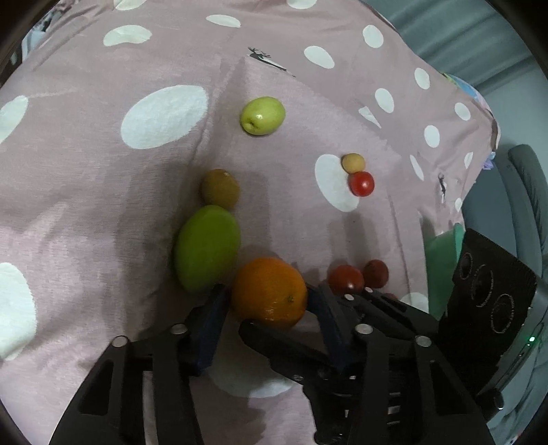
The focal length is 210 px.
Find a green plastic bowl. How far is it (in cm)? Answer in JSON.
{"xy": [442, 251], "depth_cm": 20.8}
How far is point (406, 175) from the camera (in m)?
0.267
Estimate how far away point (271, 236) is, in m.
0.159
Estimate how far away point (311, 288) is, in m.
0.120
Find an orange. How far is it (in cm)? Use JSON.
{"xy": [269, 289], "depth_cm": 10.5}
